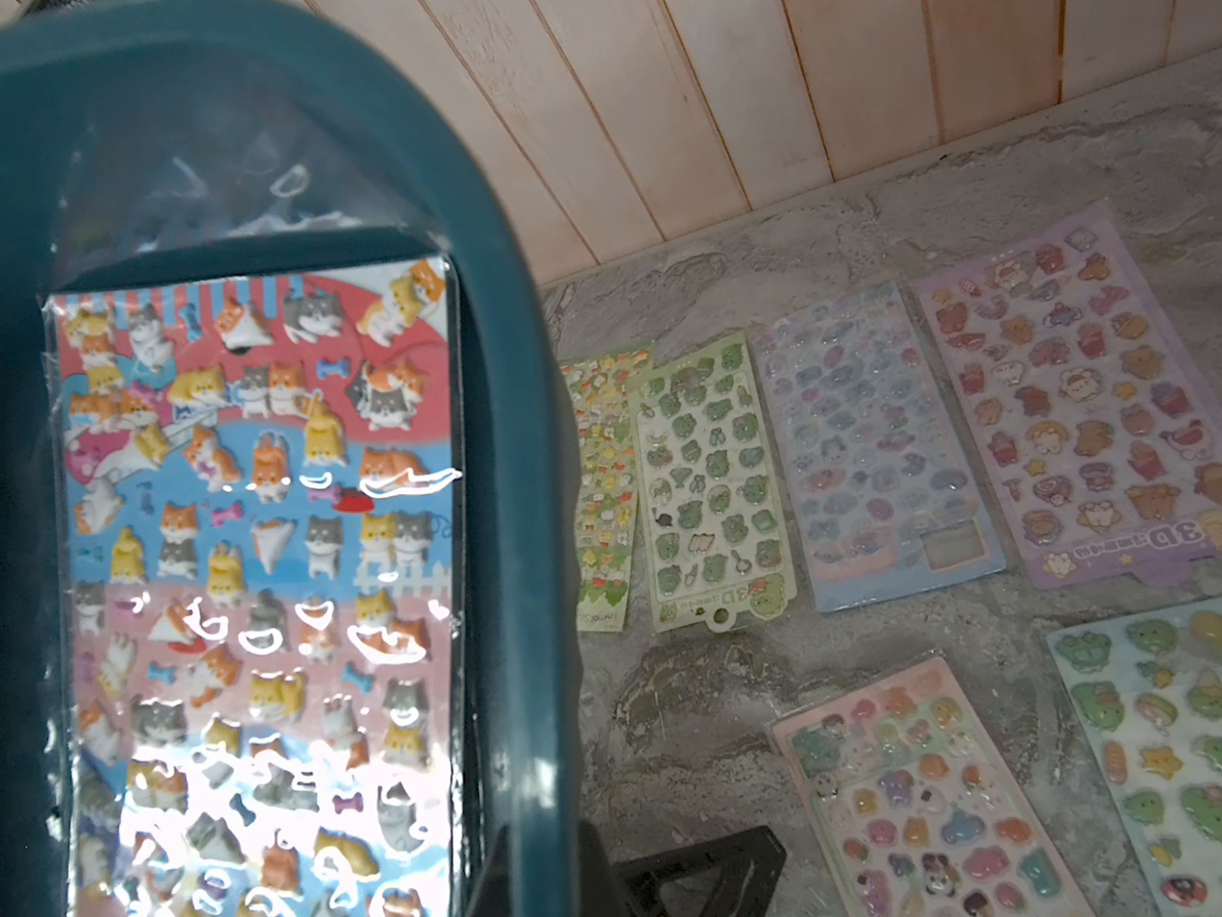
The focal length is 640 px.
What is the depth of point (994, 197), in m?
0.403
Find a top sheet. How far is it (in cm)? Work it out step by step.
Pixel: (1130, 479)
Opposite edges: (1027, 237), (1177, 583)
Span in the image = √((1177 − 1027)² + (583 − 237)²) = 377 px
Actual span ≈ 19.8 cm
Distance = focal length × actual span / span in the image = 640 × 19.8 / 377 = 33.6 cm
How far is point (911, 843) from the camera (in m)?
0.315
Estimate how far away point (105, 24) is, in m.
0.080
